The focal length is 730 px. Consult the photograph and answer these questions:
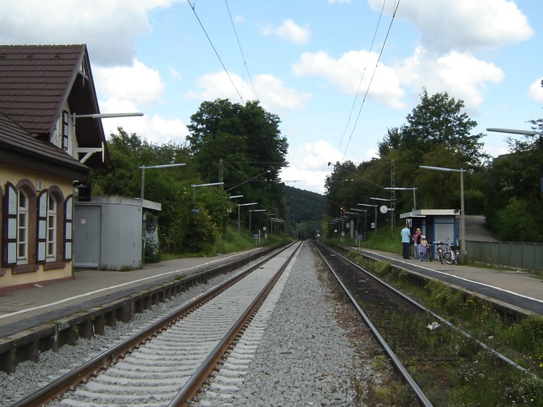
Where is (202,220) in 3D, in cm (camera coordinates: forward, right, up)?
(4862, -456, -113)

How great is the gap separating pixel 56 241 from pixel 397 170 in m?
55.4

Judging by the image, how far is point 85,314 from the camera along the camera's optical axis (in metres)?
11.6

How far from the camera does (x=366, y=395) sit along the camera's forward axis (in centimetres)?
778

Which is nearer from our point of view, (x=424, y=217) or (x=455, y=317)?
(x=455, y=317)

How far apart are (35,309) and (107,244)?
13362mm

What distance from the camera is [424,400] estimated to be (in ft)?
23.5

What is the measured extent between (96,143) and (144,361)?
16.3 metres

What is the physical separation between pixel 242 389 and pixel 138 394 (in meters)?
1.12

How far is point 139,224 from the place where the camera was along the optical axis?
90.4 ft

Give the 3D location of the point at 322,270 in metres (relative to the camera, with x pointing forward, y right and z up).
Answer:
(34.54, 2.40, -3.15)

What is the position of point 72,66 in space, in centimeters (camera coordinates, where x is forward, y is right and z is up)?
(2139, -578, 396)

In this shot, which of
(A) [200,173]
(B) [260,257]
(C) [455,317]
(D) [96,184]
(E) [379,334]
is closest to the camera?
(E) [379,334]

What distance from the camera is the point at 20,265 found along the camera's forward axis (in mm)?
17265

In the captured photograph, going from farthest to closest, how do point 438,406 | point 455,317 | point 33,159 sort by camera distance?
point 33,159 → point 455,317 → point 438,406

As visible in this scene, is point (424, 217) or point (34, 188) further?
point (424, 217)

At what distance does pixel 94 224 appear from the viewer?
25911 millimetres

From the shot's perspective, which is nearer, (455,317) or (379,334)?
(379,334)

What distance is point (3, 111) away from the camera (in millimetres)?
20017

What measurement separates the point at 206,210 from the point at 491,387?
44.1 meters

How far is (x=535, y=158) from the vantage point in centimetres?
5648

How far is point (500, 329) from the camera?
12074mm

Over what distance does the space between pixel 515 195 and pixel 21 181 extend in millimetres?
49570
